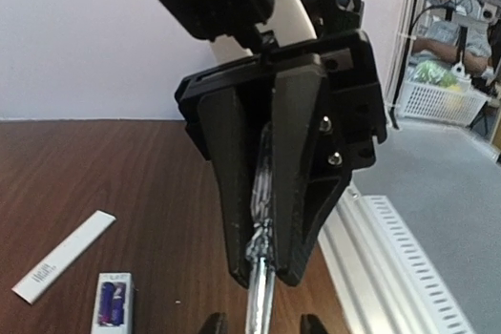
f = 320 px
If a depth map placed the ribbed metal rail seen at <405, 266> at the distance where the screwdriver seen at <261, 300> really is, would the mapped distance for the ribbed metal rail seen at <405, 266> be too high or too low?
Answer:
too low
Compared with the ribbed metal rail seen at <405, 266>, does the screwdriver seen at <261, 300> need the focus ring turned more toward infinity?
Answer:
no
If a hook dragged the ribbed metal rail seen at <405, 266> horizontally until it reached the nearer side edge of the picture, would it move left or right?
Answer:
right
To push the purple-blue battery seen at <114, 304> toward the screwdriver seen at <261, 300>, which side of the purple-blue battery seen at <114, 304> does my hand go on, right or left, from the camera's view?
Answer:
left
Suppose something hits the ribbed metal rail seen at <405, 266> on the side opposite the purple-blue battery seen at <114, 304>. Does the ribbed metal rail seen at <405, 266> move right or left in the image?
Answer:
left
